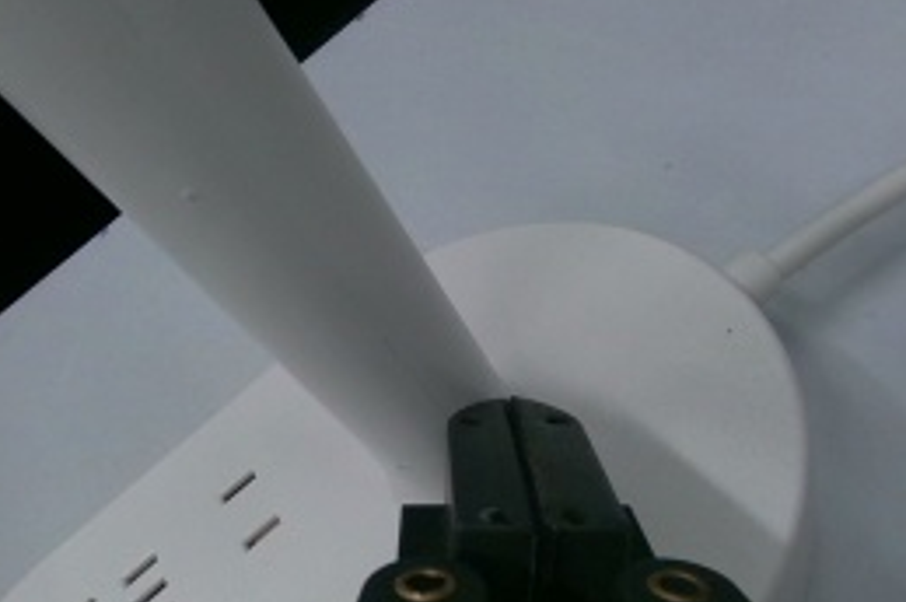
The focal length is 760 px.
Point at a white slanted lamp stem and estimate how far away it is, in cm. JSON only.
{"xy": [155, 78], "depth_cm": 6.0}
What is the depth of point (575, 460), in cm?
8.5
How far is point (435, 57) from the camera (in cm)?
25.8
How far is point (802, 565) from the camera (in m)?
0.107
